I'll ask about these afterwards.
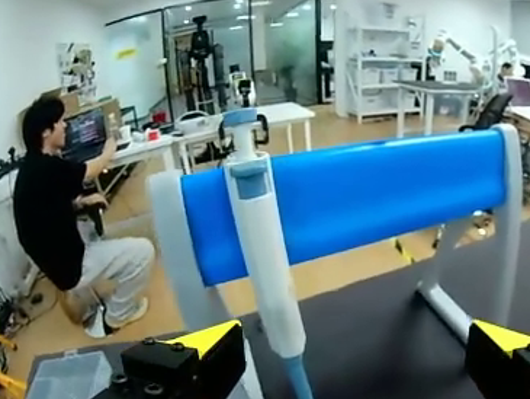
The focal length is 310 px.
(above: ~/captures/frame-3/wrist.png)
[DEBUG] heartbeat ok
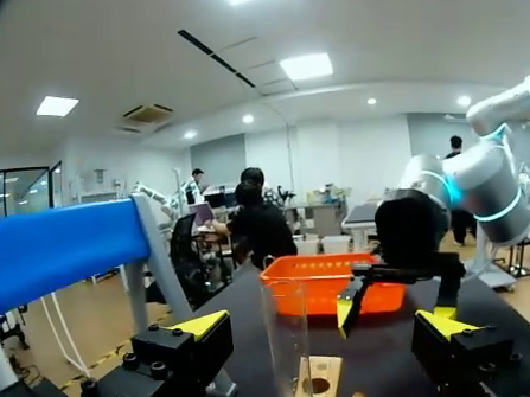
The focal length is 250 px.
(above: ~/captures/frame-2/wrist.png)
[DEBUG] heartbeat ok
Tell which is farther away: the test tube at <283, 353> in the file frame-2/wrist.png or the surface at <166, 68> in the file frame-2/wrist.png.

the surface at <166, 68> in the file frame-2/wrist.png

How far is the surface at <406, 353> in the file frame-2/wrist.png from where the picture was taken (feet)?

0.9 feet

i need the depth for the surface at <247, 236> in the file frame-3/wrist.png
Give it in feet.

0.5 feet

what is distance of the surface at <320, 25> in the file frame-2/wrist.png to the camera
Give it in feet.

6.7 feet

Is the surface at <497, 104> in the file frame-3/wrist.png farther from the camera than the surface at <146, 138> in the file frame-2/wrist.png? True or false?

false

